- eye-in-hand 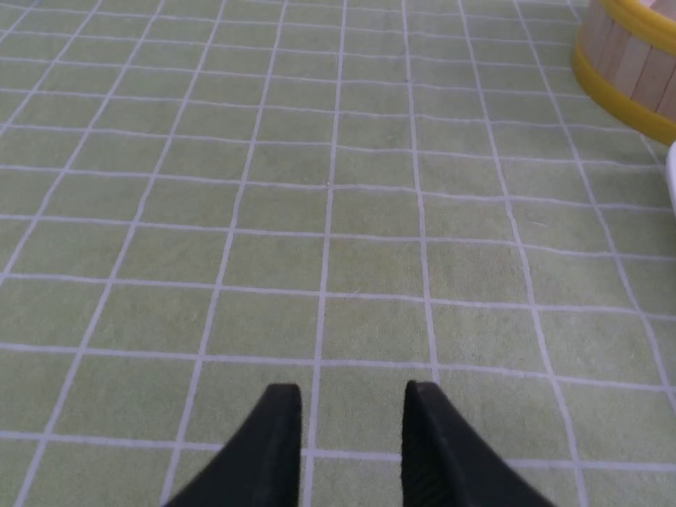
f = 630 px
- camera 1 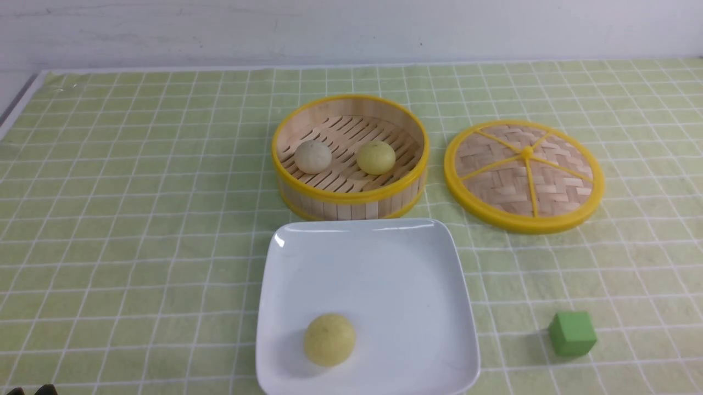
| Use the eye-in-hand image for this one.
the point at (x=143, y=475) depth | 9.2 in. |
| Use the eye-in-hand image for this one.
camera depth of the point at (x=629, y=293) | 12.3 in. |
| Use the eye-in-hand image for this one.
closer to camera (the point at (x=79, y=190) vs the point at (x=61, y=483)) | The point at (x=61, y=483). |
